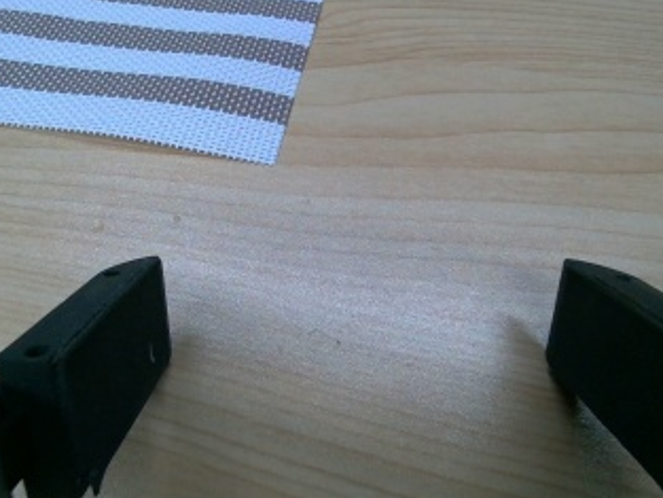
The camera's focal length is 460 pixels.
more distant of point (428, 471) / point (439, 166): point (439, 166)
point (320, 147) depth from viewpoint: 130 mm
point (365, 238) distance from lens: 116 mm
closer: point (333, 475) or point (106, 117): point (333, 475)
point (359, 143) distance from lens: 131 mm
